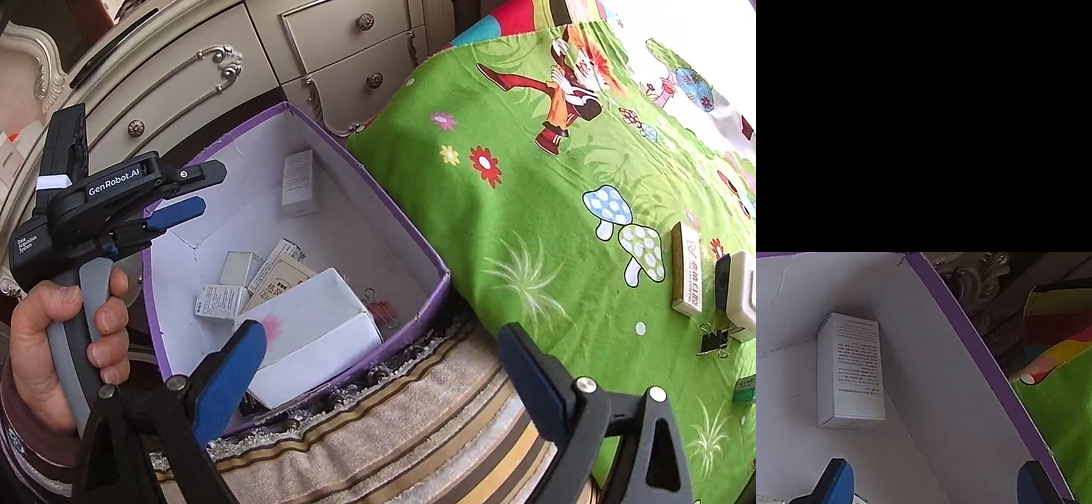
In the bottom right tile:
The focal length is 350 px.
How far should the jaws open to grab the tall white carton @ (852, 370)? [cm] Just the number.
5.0
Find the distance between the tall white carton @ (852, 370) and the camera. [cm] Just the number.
25.2
